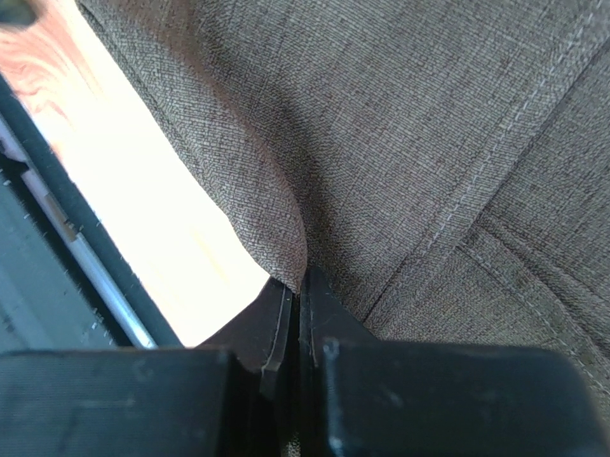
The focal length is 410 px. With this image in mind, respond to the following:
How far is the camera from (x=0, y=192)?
21.4cm

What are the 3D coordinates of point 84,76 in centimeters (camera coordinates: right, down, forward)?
(-9.7, -6.7, 17.7)

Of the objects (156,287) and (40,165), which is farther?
(40,165)

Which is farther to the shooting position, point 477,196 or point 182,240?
point 182,240

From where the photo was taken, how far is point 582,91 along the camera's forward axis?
116 mm

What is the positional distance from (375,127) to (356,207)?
2.7 centimetres

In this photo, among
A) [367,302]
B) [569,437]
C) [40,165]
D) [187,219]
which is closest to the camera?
[569,437]

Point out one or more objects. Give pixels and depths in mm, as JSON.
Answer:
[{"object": "napkin", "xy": [467, 143], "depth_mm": 127}]

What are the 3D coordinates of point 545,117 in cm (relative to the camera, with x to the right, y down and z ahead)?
(6.9, -3.2, 11.9)

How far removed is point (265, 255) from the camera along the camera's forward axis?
0.121 metres

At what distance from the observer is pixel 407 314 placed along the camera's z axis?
0.146m

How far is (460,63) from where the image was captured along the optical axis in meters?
0.122

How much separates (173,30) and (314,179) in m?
0.067

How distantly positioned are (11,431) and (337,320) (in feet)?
0.230

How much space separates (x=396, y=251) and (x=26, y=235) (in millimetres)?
195

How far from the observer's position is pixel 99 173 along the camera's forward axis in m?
0.188

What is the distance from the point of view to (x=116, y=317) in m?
0.218

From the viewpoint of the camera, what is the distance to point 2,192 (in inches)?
8.39
